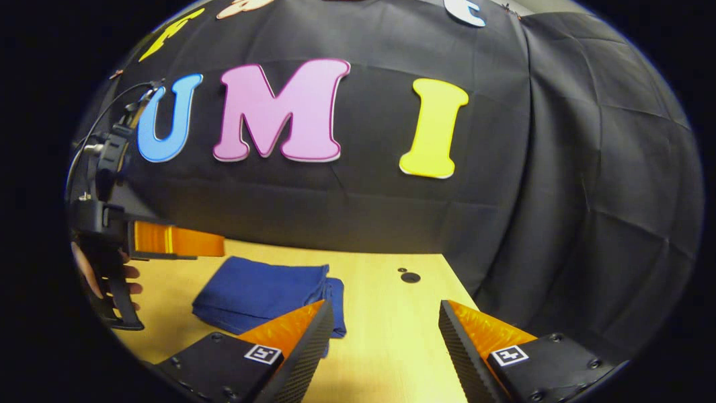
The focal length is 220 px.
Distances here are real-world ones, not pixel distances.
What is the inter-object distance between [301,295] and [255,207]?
32.2 centimetres

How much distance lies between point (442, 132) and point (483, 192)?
9.72 inches

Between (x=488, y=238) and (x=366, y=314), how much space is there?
0.507 metres

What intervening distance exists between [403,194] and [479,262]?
43.1cm

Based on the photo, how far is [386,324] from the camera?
0.366m

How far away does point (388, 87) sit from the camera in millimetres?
473

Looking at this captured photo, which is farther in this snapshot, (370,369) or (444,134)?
(444,134)

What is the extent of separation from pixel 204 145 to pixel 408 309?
28.48 inches

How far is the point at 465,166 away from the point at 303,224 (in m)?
0.502

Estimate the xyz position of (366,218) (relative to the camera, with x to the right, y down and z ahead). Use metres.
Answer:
(0.024, 0.056, 0.600)

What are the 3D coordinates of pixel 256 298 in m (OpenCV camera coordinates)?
(-0.224, 0.229, 0.383)

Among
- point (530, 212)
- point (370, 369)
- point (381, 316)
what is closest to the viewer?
point (370, 369)

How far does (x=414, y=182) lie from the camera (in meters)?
0.556

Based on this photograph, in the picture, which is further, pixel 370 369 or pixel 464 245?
pixel 464 245

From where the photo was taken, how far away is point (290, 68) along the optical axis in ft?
1.441

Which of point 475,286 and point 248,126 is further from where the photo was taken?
point 475,286

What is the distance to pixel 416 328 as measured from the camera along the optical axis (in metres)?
0.352

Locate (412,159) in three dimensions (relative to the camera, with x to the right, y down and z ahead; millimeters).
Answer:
(138, -122, 530)

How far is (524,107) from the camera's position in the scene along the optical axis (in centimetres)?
49.9

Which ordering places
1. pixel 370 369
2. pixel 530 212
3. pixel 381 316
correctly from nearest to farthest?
pixel 370 369
pixel 381 316
pixel 530 212

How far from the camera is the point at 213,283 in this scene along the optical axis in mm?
391

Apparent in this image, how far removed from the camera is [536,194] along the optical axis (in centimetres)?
52.4

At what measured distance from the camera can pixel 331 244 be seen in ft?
2.109
